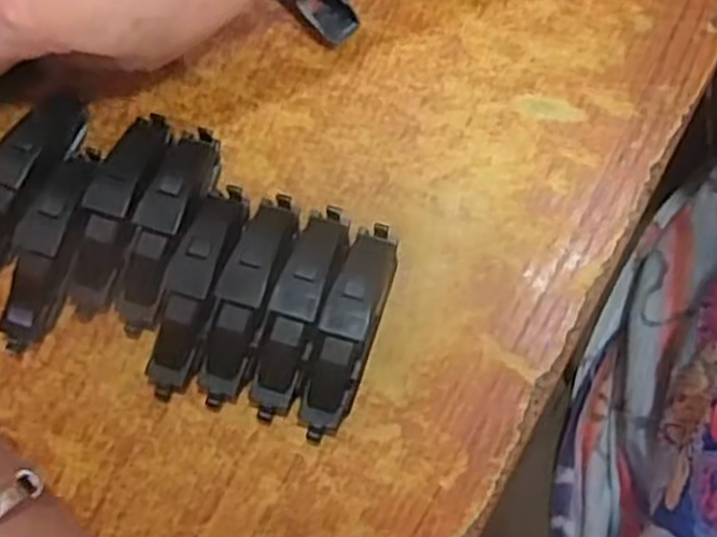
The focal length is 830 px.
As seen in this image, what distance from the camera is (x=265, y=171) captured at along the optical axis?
1.113 feet

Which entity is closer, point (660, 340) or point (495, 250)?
point (495, 250)

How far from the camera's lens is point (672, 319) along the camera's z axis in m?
0.418

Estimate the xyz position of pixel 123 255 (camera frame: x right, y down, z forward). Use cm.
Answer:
(-9.0, -0.5, 32.4)

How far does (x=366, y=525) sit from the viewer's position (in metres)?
0.305

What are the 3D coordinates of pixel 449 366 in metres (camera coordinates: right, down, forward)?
(0.035, 0.037, 0.317)

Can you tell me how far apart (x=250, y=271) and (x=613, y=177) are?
147mm

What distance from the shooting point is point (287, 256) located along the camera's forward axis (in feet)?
1.028

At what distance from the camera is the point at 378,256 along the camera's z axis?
31.4 cm

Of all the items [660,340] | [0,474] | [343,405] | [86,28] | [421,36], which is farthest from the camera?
[660,340]

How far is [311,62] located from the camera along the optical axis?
1.140 ft

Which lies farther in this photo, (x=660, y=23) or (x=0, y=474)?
(x=660, y=23)

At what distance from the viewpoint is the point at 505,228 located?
0.326 meters

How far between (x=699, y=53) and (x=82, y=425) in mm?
286

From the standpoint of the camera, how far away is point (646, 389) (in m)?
0.413

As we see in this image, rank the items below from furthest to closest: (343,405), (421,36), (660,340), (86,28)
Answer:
(660,340) > (421,36) > (343,405) > (86,28)

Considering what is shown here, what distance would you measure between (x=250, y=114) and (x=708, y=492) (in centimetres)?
23.1

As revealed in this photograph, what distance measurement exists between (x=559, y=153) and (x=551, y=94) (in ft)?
0.082

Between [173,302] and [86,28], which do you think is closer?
[86,28]

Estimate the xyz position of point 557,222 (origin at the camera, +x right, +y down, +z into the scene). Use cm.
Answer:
(7.8, -1.8, 32.5)

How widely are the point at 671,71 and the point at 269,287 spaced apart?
0.184 meters

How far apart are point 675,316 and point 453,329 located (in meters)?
0.159

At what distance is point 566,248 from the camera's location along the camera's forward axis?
12.68 inches
